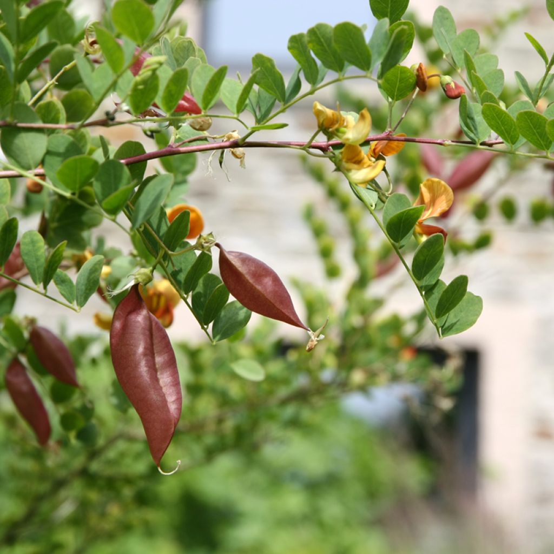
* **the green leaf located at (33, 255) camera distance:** 41 cm.
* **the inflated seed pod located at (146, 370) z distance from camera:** 38 cm.
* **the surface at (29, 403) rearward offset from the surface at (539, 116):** 9 cm.
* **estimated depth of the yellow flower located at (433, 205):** 40 cm.
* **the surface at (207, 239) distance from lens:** 39 cm.
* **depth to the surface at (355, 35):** 38 cm.
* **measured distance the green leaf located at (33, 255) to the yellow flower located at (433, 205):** 14 cm.
